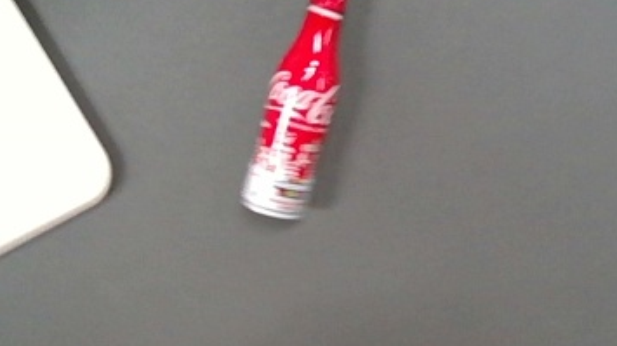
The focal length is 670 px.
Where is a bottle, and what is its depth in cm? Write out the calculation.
Position in the image: (305, 82)
Opposite edges: (270, 92), (332, 108)
Apparent size = sqrt((332 - 270)^2 + (108 - 92)^2) = 64 px
Actual size ≈ 5.2 cm
Depth = focal length * actual size / apparent size = 670 * 5.2 / 64 = 54.4 cm
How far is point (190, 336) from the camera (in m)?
0.630
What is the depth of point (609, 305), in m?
0.618
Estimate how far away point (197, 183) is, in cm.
59.1
